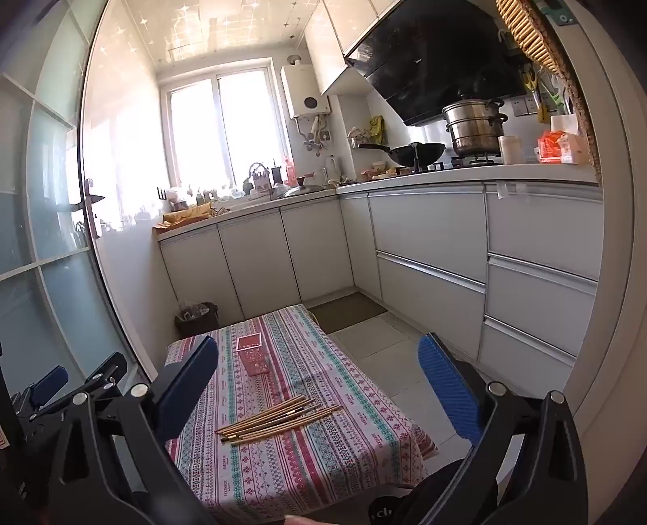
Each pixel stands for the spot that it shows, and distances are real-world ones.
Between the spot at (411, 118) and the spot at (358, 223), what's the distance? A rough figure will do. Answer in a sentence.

It's about 0.8 m.

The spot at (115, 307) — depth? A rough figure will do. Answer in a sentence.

I'd estimate 0.5 m.

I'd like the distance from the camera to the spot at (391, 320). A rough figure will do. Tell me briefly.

Close to 1.4 m.

